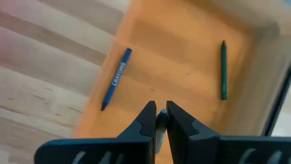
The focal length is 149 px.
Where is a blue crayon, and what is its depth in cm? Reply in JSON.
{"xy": [116, 78], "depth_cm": 19.0}
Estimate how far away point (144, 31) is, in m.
0.201
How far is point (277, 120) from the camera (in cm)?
25.1
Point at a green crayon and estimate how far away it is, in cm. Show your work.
Location: (223, 69)
Endpoints: (223, 40), (223, 99)
Size in pixels = 99 - 40 = 59 px
True size ≈ 9.0 cm
Distance from the camera = focal length * true size / size in pixels = 149 * 9.0 / 59 = 22.7 cm
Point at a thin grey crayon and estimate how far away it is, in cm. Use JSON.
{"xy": [160, 120], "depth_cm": 9.4}
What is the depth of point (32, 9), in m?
0.174
